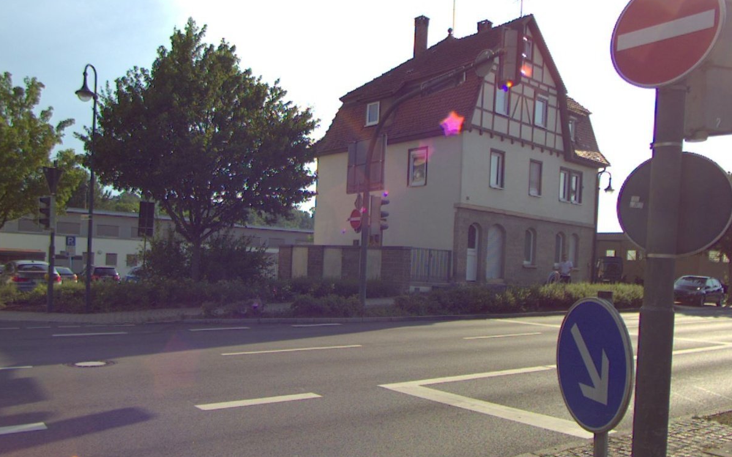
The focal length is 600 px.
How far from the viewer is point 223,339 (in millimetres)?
11165

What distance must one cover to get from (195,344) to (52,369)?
2.99 metres

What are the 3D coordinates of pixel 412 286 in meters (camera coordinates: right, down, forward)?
(1.70, 2.14, 23.12)

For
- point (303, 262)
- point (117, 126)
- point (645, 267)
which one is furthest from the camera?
point (303, 262)

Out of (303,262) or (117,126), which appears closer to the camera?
(117,126)

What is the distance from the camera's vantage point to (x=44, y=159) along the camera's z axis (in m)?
20.3

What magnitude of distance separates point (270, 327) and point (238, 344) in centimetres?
303

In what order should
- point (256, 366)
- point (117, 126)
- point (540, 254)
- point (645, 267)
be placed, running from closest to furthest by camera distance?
1. point (645, 267)
2. point (256, 366)
3. point (117, 126)
4. point (540, 254)

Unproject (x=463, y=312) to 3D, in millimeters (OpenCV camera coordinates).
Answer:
(3034, 2570, 19527)

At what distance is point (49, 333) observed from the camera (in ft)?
35.8

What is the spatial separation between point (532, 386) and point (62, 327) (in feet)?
30.7

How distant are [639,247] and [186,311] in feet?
44.4

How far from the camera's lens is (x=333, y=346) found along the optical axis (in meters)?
10.8

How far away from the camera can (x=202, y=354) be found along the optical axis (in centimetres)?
932

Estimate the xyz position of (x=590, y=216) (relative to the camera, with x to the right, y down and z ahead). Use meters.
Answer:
(11.23, -0.53, 32.19)

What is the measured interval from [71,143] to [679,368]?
68.5 feet

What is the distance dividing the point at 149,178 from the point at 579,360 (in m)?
18.2

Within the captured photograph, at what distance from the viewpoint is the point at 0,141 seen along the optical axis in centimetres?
1861

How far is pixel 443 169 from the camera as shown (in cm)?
2521

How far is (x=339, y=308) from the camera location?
17.1m

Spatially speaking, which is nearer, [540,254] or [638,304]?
[638,304]

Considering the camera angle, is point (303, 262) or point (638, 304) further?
point (303, 262)

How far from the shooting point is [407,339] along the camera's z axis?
1219 cm
